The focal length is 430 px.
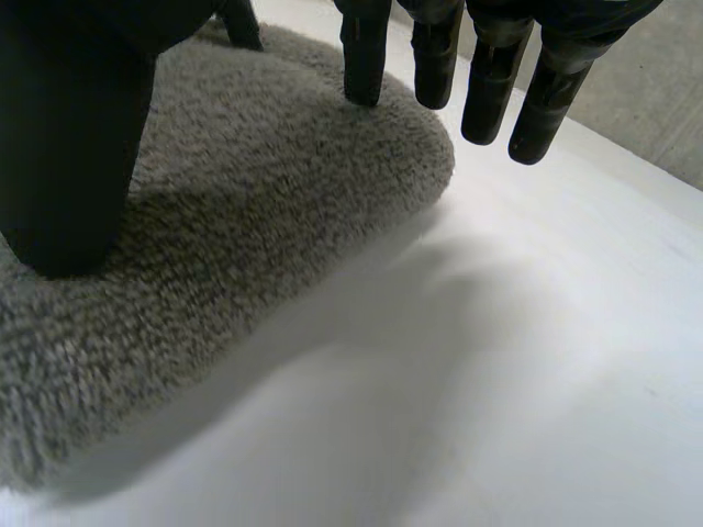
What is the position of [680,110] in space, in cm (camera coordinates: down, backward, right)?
(-17.5, -50.2, 39.0)

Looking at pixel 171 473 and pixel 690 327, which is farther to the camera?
pixel 690 327

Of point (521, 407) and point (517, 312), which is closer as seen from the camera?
point (521, 407)

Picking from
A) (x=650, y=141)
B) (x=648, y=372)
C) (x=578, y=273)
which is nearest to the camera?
(x=648, y=372)

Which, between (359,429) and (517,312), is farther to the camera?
(517,312)

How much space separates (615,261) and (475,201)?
0.095 m

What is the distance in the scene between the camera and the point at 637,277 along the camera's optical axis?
262 mm

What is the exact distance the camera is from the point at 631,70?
0.534 metres

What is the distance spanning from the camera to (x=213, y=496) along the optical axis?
112 millimetres

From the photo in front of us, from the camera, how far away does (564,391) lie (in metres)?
0.169

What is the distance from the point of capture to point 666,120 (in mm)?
514

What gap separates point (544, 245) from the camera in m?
0.259

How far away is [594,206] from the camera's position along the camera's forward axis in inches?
13.29

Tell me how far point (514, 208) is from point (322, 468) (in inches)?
8.82

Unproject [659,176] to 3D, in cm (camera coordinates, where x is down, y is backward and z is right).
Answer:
(-9.7, -49.4, 36.0)

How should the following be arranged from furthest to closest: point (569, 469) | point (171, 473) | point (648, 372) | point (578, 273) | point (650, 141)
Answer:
point (650, 141) → point (578, 273) → point (648, 372) → point (569, 469) → point (171, 473)

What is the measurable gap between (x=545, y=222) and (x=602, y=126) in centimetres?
38.3

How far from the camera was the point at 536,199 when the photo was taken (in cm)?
31.3

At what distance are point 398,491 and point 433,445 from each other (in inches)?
0.79

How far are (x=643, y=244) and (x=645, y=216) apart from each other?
0.226ft

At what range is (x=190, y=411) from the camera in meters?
0.128

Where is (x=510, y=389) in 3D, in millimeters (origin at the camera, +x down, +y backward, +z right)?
(49, -163, 61)

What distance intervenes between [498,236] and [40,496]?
0.230m
